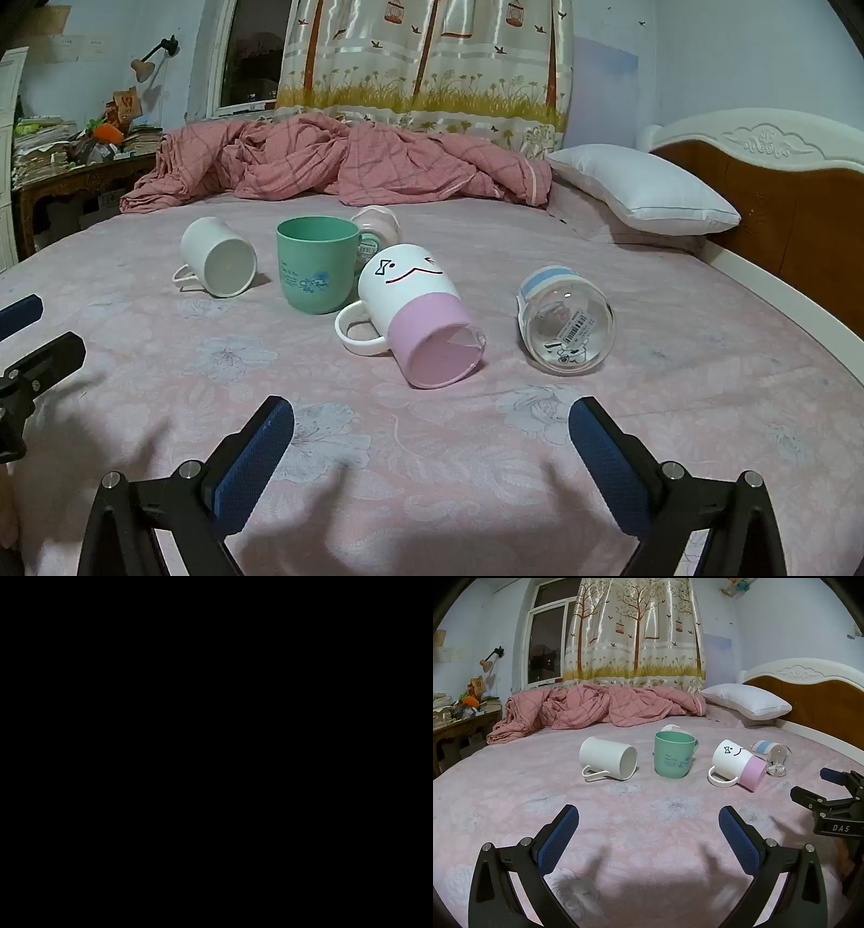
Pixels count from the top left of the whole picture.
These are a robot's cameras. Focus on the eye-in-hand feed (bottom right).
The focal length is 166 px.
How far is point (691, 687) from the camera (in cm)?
127.5
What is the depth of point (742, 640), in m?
1.16
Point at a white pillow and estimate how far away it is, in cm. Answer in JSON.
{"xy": [748, 700], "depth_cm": 77.7}
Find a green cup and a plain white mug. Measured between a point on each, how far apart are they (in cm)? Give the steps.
Green cup: pixel (673, 755), depth ≈ 33.4 cm
Plain white mug: pixel (608, 758), depth ≈ 32.3 cm
Offset in the image plane ≈ 13.1 cm
Depth offset = 33.4 − 32.3 = 1.1 cm
Straight-line distance = √(offset in the image plane² + depth offset²) = √(13.1² + 1.1²) = 13.1 cm
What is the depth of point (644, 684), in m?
1.26
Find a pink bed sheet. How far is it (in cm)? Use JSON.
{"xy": [648, 834], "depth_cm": 19.4}
